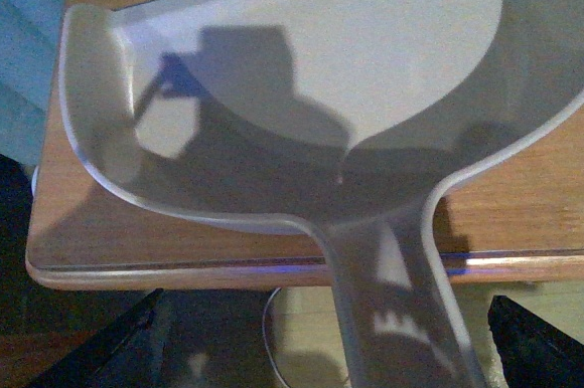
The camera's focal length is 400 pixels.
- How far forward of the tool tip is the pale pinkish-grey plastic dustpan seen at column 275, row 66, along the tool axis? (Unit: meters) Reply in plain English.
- Approx. 0.141 metres.
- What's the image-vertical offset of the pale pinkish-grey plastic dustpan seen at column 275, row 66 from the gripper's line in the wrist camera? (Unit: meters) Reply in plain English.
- Jog 0.036 metres up.
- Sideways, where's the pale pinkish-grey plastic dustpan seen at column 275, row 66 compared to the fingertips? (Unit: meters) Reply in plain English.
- 0.018 metres left to line up with the pale pinkish-grey plastic dustpan seen at column 275, row 66.
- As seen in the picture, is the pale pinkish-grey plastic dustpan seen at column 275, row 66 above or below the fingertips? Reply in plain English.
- The pale pinkish-grey plastic dustpan seen at column 275, row 66 appears above the fingertips in the picture.
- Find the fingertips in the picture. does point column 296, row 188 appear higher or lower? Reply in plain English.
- In the picture, point column 296, row 188 appears higher than the fingertips.
